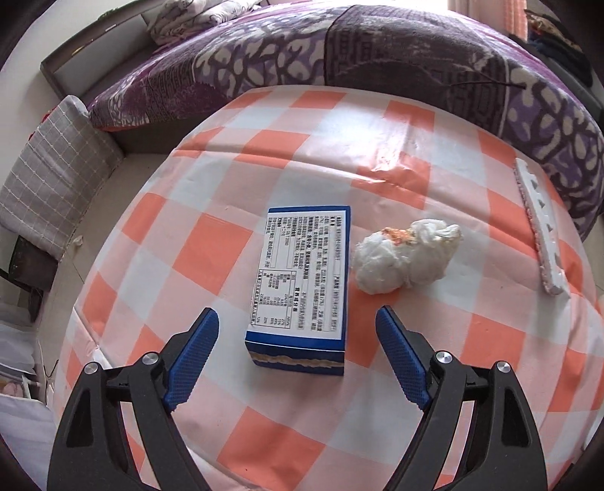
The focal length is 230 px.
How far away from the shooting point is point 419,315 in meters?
0.126

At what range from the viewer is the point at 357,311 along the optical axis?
0.445 feet

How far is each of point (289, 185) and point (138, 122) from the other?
0.724m

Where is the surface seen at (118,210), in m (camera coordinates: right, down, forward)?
(-0.688, -0.154, 0.690)

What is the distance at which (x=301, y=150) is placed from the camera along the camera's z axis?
19.1 cm

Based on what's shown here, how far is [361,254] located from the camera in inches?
4.97

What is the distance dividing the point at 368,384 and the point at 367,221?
0.106 meters

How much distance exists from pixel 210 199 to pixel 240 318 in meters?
0.109

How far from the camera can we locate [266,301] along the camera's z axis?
131 millimetres

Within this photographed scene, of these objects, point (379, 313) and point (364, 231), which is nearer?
point (379, 313)

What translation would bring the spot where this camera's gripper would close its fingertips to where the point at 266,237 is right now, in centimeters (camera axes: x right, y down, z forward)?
(-2.0, -4.3, 1.9)

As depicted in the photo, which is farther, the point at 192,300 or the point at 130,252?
the point at 130,252

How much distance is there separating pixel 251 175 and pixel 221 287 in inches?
3.85

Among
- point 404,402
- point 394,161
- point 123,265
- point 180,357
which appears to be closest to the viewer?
point 180,357

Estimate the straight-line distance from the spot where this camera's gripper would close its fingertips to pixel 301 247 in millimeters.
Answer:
38

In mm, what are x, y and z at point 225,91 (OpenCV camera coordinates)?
(-139, -306, 358)

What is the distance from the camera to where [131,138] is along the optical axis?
0.722 meters

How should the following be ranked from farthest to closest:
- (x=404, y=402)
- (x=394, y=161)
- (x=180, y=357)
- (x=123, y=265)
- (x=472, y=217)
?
(x=123, y=265), (x=394, y=161), (x=472, y=217), (x=404, y=402), (x=180, y=357)

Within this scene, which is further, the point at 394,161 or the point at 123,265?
the point at 123,265

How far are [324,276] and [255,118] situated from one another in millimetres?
213

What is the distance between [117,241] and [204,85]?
359mm

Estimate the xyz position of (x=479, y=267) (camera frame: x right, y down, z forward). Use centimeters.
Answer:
(12.5, 1.2, 12.4)

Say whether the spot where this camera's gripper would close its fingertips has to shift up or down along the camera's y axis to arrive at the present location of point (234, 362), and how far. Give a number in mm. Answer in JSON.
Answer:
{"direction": "down", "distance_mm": 38}

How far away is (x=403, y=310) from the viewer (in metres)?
0.130

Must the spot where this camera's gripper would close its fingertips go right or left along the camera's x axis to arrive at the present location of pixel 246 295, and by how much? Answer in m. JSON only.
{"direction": "left", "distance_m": 0.034}

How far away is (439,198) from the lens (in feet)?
0.478

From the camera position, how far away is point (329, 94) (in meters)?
0.246
